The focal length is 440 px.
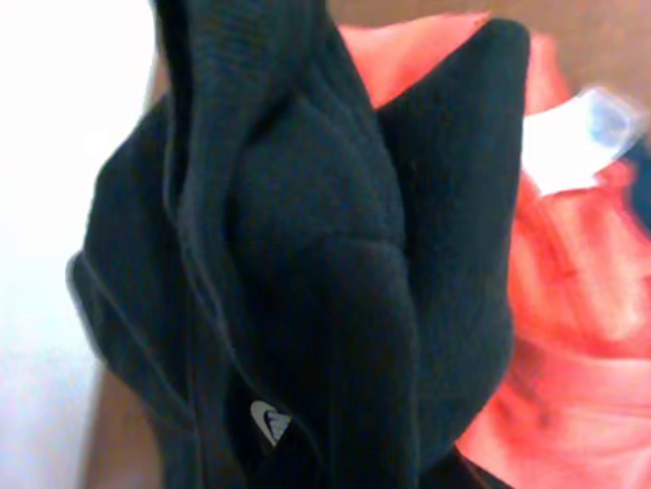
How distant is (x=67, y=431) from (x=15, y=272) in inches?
6.74

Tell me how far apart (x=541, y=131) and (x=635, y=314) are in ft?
0.258

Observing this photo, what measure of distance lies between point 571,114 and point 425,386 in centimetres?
12.3

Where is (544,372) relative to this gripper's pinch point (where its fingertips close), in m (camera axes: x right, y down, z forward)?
(0.080, 0.018, 0.075)

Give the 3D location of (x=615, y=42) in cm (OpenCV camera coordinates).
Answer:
(16.4, -11.5, 23.3)

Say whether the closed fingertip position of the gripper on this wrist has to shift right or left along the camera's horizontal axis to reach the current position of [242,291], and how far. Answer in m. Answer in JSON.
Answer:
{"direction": "left", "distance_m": 0.025}

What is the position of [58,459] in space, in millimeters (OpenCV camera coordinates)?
(-242, 196, 425)

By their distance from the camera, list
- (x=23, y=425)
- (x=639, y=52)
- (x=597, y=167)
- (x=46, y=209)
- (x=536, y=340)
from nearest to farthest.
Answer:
(x=597, y=167)
(x=536, y=340)
(x=639, y=52)
(x=46, y=209)
(x=23, y=425)

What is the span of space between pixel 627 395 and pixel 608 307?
4.2 cm

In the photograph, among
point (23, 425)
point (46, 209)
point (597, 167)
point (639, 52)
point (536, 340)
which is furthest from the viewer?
point (23, 425)

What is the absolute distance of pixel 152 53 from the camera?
14.53 inches

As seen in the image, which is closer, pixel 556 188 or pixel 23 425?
pixel 556 188

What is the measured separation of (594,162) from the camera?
147mm

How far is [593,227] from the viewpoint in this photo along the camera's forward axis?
0.499 ft

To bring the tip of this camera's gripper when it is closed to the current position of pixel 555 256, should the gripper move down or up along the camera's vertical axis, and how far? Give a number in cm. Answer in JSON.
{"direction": "up", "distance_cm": 3.0}

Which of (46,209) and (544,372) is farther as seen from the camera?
(46,209)

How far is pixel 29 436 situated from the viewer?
39.2cm

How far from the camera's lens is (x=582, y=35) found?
240mm

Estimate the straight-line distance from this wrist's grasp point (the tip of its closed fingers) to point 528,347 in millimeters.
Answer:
104

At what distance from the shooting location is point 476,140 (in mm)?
84

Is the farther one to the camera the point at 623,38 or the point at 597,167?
the point at 623,38

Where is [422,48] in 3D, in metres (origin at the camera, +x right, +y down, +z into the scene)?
(0.043, -0.087, 0.191)

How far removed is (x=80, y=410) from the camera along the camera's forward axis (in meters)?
0.428

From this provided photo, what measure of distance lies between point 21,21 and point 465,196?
33.2cm

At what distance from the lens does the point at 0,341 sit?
347 mm

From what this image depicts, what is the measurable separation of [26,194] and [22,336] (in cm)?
11.1

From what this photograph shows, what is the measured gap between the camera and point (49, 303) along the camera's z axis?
1.204 ft
